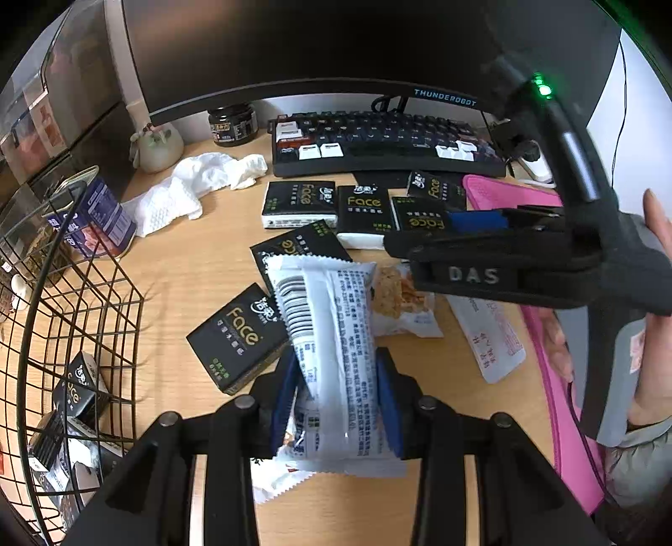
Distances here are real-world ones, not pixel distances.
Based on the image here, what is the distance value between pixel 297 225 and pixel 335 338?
13.0cm

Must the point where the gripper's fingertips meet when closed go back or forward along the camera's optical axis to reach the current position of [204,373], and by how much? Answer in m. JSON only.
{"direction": "forward", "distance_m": 0.024}

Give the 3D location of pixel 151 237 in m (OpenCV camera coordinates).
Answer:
(-0.184, -0.048, 0.213)

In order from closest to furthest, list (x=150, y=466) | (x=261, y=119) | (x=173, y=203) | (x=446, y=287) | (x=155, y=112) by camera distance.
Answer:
1. (x=150, y=466)
2. (x=446, y=287)
3. (x=155, y=112)
4. (x=173, y=203)
5. (x=261, y=119)

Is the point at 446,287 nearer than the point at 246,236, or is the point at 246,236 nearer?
the point at 446,287

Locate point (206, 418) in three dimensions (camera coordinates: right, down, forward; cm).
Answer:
(-4.3, 4.5, 7.2)

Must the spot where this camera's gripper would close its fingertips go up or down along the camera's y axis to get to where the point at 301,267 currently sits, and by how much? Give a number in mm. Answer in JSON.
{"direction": "up", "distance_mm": 43}

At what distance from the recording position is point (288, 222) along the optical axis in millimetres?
206

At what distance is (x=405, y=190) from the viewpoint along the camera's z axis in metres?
0.251

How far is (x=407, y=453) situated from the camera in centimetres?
6.1

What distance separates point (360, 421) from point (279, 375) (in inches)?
1.55

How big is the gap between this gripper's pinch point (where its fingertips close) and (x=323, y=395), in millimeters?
34

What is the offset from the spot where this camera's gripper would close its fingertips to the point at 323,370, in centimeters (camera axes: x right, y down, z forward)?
(-0.3, 0.0, -2.9)

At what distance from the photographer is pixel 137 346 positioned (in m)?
0.158

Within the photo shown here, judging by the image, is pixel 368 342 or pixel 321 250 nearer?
pixel 368 342

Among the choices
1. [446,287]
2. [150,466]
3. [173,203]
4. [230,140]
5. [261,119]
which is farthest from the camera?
[261,119]

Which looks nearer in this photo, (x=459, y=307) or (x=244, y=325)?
(x=244, y=325)

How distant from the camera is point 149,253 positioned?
0.203 meters

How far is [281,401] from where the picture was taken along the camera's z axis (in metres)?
0.081

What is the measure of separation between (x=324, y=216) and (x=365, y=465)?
0.175 m

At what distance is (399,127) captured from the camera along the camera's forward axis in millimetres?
276

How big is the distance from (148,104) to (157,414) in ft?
0.814

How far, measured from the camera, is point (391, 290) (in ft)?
0.512

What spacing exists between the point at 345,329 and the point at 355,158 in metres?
0.208

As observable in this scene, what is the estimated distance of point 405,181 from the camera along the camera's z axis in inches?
10.14

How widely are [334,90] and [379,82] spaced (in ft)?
0.130

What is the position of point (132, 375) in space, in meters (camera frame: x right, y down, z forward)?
(-0.154, 0.070, 0.146)
